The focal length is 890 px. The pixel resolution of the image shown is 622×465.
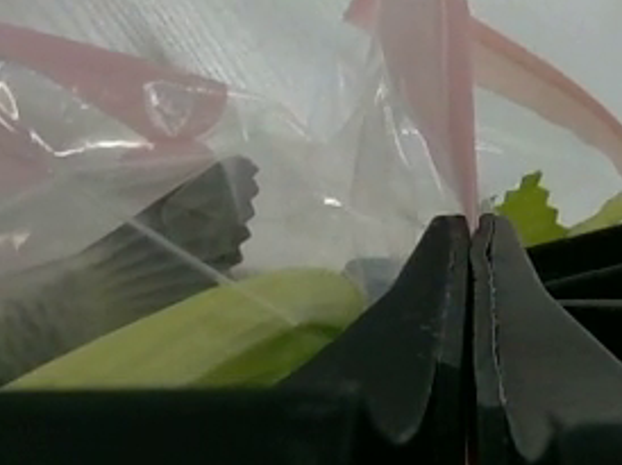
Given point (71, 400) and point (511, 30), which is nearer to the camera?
point (71, 400)

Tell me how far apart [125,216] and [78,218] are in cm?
1.2

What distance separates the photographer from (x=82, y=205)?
0.847 feet

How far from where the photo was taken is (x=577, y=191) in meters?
0.35

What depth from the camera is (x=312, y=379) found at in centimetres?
8.5

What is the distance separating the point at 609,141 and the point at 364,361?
0.30 meters

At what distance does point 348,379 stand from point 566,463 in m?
0.05

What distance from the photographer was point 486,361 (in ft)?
0.29

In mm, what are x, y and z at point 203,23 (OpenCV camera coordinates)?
(-32, -63, 271)

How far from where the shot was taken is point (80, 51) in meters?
0.26

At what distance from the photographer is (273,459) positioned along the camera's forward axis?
3.5 cm

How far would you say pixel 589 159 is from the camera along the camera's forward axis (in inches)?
14.04

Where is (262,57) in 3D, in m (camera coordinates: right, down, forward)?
(-0.015, -0.055, 0.281)

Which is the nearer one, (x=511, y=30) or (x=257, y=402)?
(x=257, y=402)

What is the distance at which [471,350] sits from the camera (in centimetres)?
9.1

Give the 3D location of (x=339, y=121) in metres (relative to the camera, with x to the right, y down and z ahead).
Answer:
(0.009, -0.037, 0.292)

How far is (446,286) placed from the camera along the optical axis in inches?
4.29

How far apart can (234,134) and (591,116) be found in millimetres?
159

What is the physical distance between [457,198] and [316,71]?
14.9 cm

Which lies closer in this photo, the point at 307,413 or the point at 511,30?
the point at 307,413
